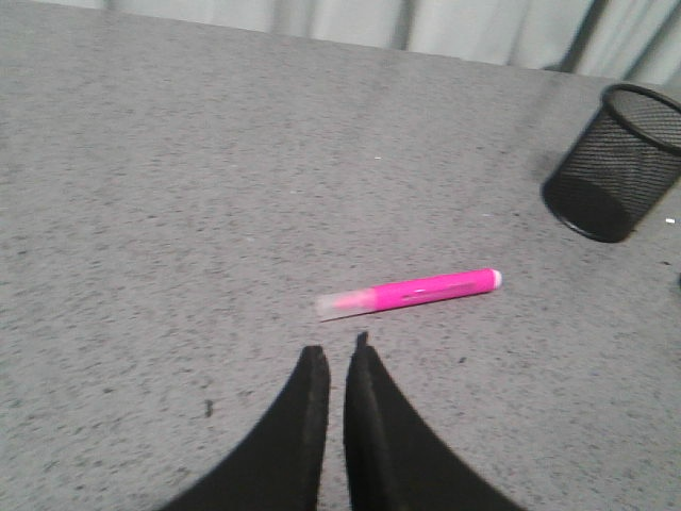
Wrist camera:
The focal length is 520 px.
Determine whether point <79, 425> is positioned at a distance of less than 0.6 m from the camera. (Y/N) Y
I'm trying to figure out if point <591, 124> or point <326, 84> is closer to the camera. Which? point <591, 124>
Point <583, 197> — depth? 0.418 m
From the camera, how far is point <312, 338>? 0.301 m
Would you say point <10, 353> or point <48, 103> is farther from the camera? point <48, 103>
